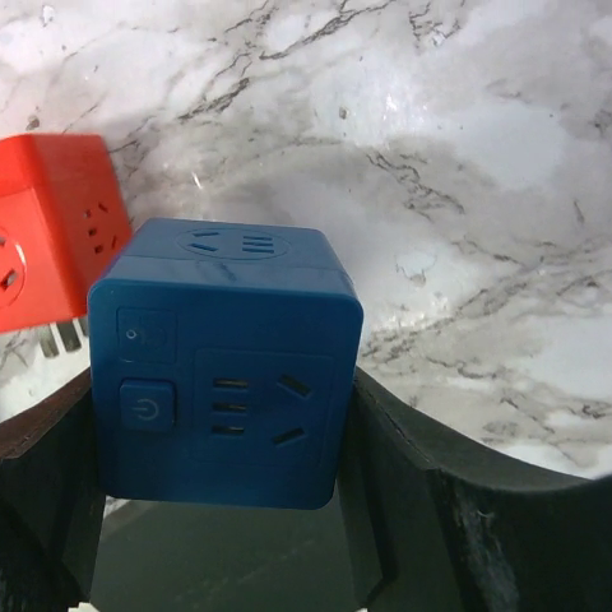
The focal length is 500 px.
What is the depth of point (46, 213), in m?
0.153
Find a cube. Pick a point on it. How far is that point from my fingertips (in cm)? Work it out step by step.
Where the fingertips would meet: at (228, 375), depth: about 14.9 cm
Cube: at (225, 324), depth: about 10.3 cm
Ahead = object depth - fingertip depth = 10.3 - 14.9 = -4.6 cm
Right of the fingertips: about 0.1 cm
Down from the fingertips: about -1.6 cm
Straight-line distance = sqrt(ahead^2 + right^2 + down^2) = sqrt((-4.6)^2 + 0.1^2 + (-1.6)^2) = 4.9 cm
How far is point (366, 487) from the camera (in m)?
0.106
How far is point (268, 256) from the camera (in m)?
0.122
